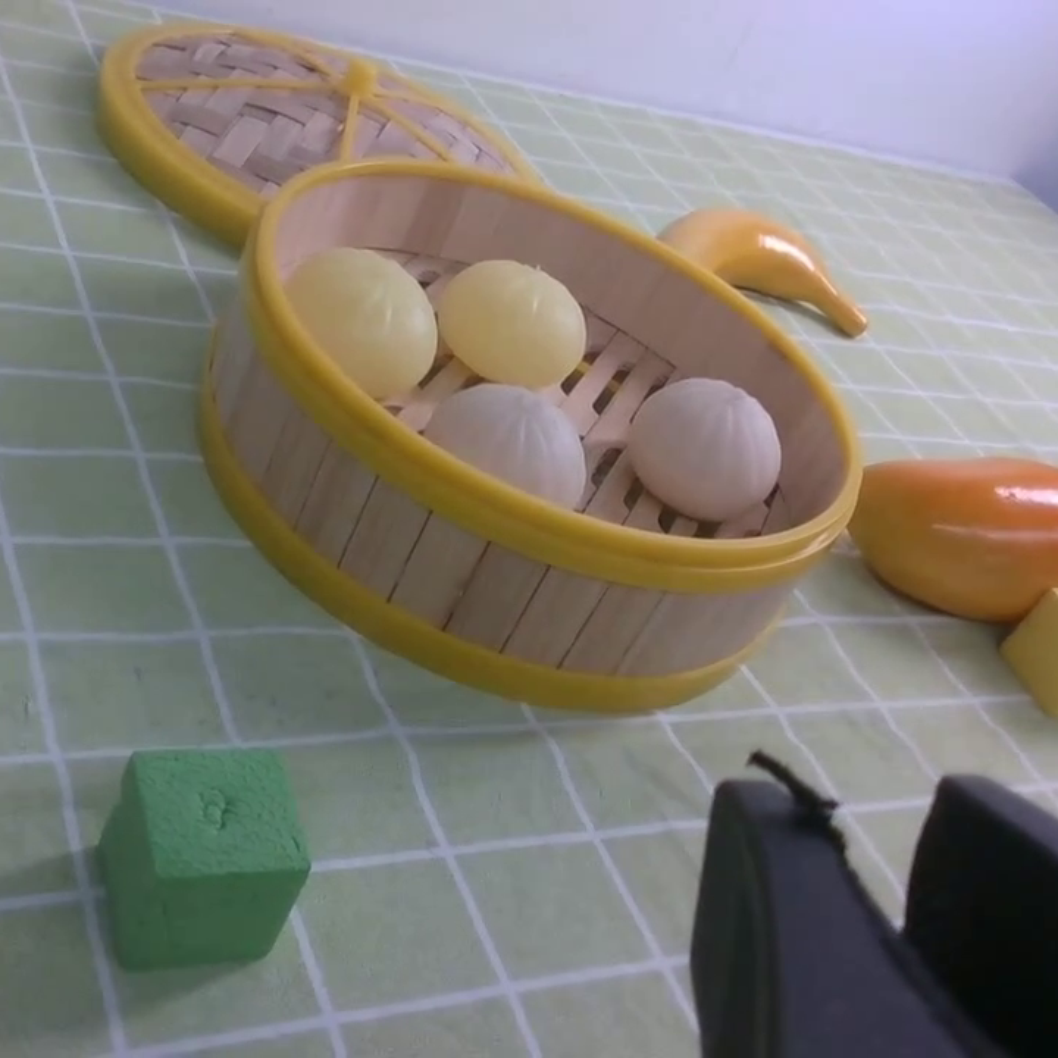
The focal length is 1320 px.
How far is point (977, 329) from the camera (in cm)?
80.9
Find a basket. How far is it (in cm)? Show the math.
Position in the image: (595, 607)
Endpoints: (229, 307), (801, 576)
Size in pixels = sqrt((801 - 229)**2 + (576 - 307)**2) = 632 px
Actual size ~ 19.2 cm
Distance from the camera = focal length * actual size / size in pixels = 1320 * 19.2 / 632 = 40.1 cm
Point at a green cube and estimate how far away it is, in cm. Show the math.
Position in the image: (203, 857)
Endpoints: (194, 751), (213, 962)
Size in pixels = sqrt((213 - 194)**2 + (962 - 751)**2) = 212 px
Actual size ~ 4.6 cm
Distance from the camera = focal length * actual size / size in pixels = 1320 * 4.6 / 212 = 28.6 cm
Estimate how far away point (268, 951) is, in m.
0.30
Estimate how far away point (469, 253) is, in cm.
54.7
